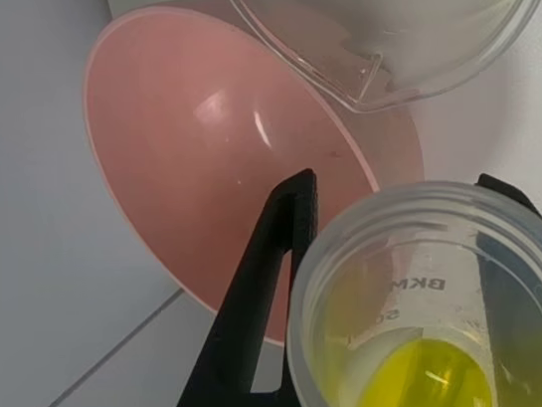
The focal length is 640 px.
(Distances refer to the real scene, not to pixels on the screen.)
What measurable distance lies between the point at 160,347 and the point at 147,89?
0.253 m

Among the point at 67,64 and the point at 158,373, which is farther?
the point at 158,373

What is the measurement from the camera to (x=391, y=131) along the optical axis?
215 mm

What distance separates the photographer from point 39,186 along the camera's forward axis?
351mm

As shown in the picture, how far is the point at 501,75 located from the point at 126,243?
267 mm

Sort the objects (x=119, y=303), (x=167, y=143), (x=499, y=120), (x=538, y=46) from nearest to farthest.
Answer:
1. (x=538, y=46)
2. (x=499, y=120)
3. (x=167, y=143)
4. (x=119, y=303)

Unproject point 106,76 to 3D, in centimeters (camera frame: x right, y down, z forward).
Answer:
(-6.4, -5.0, 26.4)

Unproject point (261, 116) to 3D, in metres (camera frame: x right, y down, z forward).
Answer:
(-0.004, -0.040, 0.299)

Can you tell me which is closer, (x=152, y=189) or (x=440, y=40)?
(x=440, y=40)

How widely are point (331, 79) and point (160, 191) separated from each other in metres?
0.167

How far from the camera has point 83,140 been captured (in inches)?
14.37

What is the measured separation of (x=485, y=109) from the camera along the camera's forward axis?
24.5 centimetres

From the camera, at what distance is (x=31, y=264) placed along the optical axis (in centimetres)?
36.4

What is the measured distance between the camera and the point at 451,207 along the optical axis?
0.277 ft

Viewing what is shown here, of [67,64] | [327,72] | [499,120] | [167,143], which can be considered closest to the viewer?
[327,72]

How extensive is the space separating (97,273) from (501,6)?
0.287m

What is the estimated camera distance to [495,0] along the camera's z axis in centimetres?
21.6

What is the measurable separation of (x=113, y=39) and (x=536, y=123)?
0.522ft

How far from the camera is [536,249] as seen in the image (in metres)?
0.080

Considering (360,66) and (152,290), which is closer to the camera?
(360,66)

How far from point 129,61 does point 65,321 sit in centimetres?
19.7

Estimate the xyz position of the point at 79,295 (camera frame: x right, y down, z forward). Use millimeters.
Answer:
(-114, 55, 400)

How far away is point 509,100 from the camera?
236 millimetres
